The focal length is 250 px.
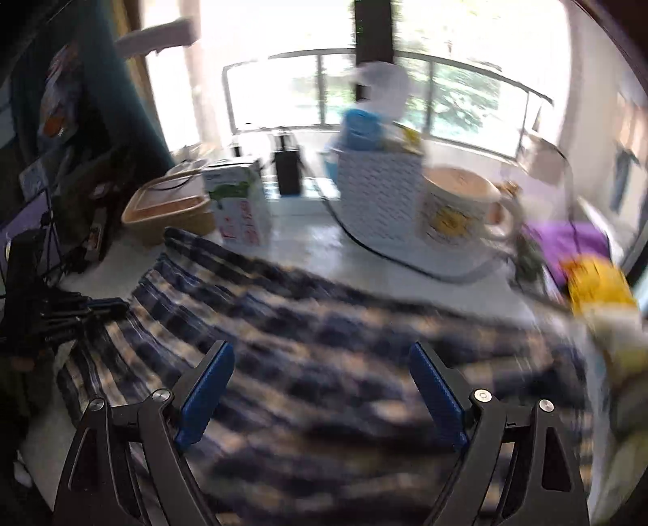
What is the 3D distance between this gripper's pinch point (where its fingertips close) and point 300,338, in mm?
95

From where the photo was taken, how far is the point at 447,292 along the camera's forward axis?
0.238 meters

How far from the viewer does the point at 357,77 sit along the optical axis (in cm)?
25.0

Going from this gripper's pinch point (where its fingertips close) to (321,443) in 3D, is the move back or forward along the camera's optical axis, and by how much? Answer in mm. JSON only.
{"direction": "forward", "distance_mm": 25}

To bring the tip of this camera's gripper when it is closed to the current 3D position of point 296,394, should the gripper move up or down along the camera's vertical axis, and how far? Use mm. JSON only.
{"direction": "down", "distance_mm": 57}

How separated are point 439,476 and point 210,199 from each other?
0.346 metres

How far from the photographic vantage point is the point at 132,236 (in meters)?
0.356

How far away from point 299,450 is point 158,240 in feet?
1.093

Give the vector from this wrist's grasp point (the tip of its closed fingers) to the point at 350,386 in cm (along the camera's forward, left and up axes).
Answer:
(5.4, -2.1, -5.0)

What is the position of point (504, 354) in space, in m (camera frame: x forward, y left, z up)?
(0.180, -0.170, -0.072)

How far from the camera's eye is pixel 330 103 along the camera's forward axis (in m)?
1.478

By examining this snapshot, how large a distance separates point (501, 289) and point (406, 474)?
8.51 inches

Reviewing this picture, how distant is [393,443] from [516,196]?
0.300m

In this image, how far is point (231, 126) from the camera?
5.453 feet

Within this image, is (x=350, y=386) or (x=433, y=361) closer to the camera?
(x=433, y=361)

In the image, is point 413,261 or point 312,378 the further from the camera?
point 413,261

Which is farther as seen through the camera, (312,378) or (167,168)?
(167,168)

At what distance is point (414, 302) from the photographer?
23.5 centimetres

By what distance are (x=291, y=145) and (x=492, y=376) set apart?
1.181 feet

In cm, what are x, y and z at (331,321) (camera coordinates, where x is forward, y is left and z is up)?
(23.1, -0.9, -4.1)

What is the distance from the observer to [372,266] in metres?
0.274

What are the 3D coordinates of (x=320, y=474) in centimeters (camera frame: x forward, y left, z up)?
(13.8, 0.2, -14.1)

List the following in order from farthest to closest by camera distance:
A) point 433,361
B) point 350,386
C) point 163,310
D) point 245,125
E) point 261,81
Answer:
1. point 245,125
2. point 261,81
3. point 163,310
4. point 350,386
5. point 433,361

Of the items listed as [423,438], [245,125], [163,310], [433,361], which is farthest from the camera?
[245,125]

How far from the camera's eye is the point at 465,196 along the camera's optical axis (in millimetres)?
221

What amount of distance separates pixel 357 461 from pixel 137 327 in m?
0.263

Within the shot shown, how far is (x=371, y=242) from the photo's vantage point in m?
0.277
